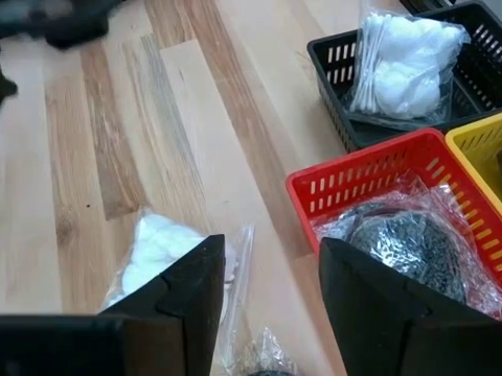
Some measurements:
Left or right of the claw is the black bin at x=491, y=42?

Right.

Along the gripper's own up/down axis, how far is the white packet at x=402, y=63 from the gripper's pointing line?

5.6 centimeters up.

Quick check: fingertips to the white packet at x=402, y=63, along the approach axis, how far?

19.5 centimeters.

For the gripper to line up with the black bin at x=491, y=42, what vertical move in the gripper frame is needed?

7.2 centimeters up.

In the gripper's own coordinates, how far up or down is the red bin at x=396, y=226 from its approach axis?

4.8 centimeters down.

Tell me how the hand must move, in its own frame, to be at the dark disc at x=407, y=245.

9.8 centimeters right, 5.7 centimeters down, 9.9 centimeters forward.

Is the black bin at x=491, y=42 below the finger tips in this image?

No.

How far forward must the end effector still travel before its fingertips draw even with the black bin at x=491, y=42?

21.1 centimeters.

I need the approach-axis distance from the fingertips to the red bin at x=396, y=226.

10.9 centimeters.

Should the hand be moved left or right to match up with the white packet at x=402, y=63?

Right.

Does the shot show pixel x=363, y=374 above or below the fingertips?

Below.

